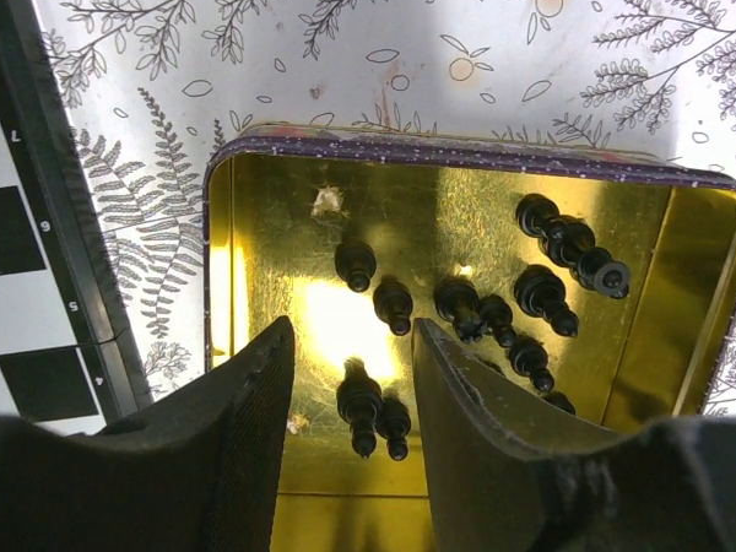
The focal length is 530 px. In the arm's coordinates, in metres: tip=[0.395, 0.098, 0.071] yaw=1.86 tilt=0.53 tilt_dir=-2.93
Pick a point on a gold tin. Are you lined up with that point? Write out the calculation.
Gold tin: at (310, 184)
Where the gripper would land: (349, 264)
Gap right in the image ≈ -0.014 m
Gap up in the image ≈ 0.028 m
Image right, in the arm's axes = (cos(yaw), sin(yaw)) = (cos(1.86), sin(1.86)) = (-0.285, 0.958)
Image up, in the arm's axes = (-sin(yaw), cos(yaw)) = (-0.958, -0.285)
Move = gap right × image right + gap up × image up = -0.014 × (-0.285, 0.958) + 0.028 × (-0.958, -0.285) = (-0.023, -0.021) m
Goal = tip + move = (0.395, 0.098) + (-0.023, -0.021) = (0.372, 0.077) m
Length of the move = √((-0.023)² + (-0.021)²) = 0.031 m
Lined up (within 0.02 m)? 0.031 ≥ 0.02, so no
